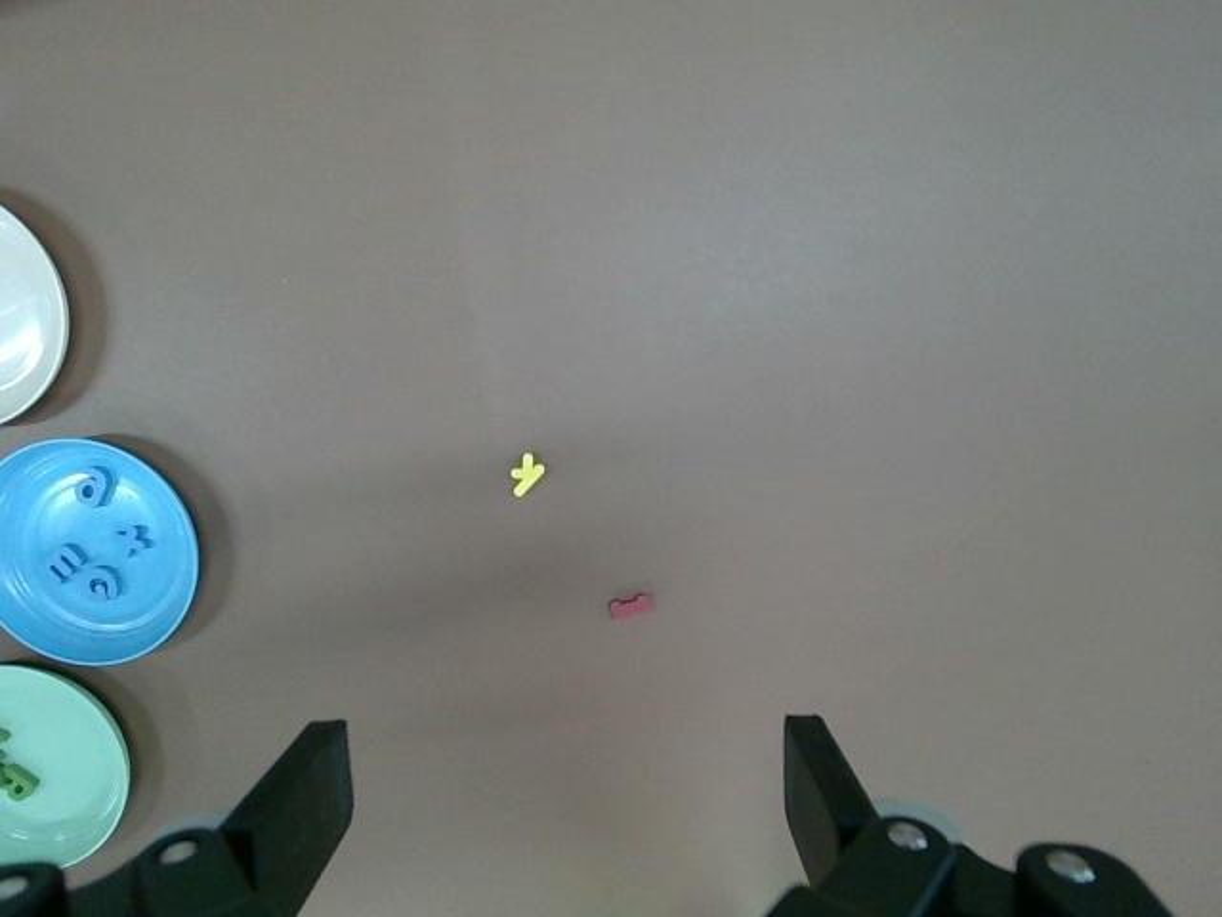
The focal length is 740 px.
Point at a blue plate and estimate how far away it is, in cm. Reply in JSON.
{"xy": [168, 575], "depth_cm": 63.6}
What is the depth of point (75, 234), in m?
0.60
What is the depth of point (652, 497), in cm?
62.5
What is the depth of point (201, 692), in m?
0.66
